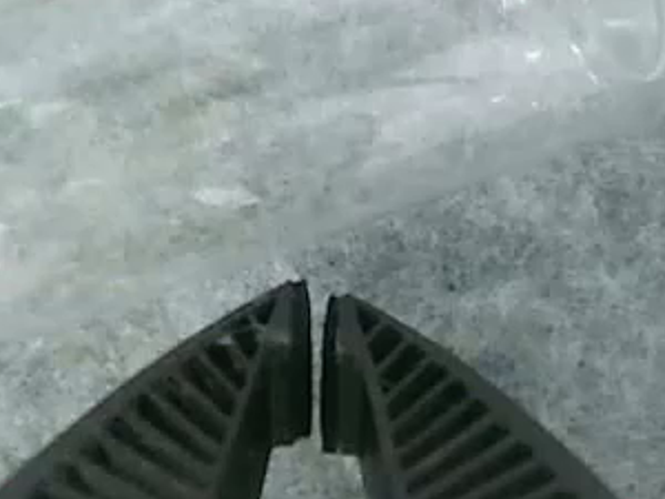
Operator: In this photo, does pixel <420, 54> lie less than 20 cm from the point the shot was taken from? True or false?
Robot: true
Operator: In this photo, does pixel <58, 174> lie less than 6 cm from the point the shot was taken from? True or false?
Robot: false
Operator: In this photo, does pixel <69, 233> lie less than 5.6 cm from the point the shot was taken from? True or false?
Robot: false
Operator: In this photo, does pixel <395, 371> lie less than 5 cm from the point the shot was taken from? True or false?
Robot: false
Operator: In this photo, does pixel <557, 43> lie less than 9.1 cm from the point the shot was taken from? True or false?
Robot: false
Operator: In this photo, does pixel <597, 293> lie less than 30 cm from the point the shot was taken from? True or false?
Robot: true
